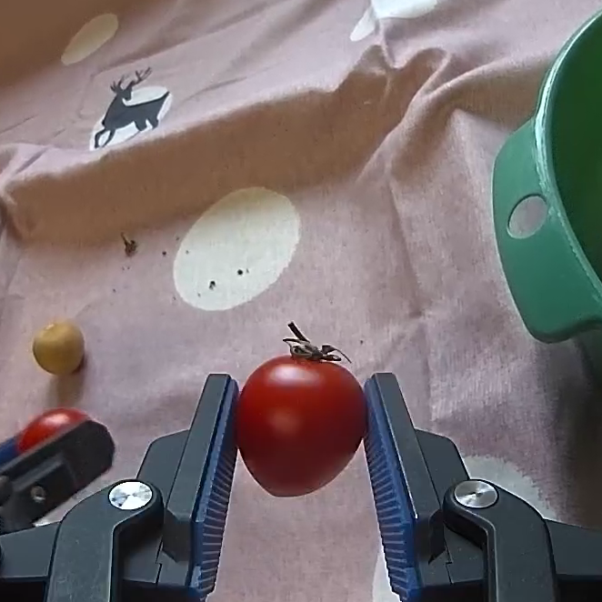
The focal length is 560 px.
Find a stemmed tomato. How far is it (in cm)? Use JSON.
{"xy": [301, 423], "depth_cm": 10.7}
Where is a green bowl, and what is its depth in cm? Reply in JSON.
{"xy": [542, 177], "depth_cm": 13.9}
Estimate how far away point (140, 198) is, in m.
0.310
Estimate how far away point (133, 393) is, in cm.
24.3
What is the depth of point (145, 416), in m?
0.233
